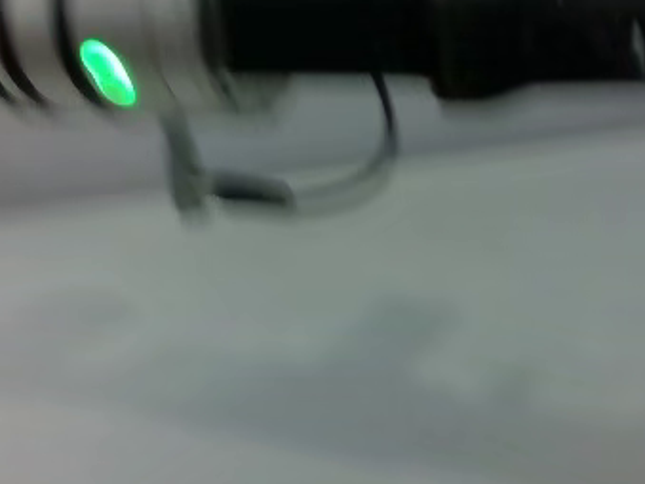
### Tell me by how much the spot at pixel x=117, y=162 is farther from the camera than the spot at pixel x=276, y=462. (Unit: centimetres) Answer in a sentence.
Along the depth axis, the spot at pixel x=117, y=162 lies beyond the spot at pixel x=276, y=462 by 31.4 cm.

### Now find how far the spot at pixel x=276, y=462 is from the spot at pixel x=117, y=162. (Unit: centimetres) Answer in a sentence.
The Euclidean distance from the spot at pixel x=117, y=162 to the spot at pixel x=276, y=462 measures 35.5 cm.

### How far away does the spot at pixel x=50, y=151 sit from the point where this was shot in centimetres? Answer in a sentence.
The spot at pixel x=50, y=151 sits 70.3 cm from the camera.

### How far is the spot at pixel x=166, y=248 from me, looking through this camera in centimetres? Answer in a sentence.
In camera coordinates, the spot at pixel x=166, y=248 has a depth of 61.0 cm.

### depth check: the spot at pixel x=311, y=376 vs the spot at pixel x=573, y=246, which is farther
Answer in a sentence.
When the spot at pixel x=311, y=376 and the spot at pixel x=573, y=246 are compared by camera distance, the farther is the spot at pixel x=573, y=246.

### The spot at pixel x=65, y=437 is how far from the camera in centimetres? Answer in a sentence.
In this image, the depth of the spot at pixel x=65, y=437 is roughly 42.5 cm.

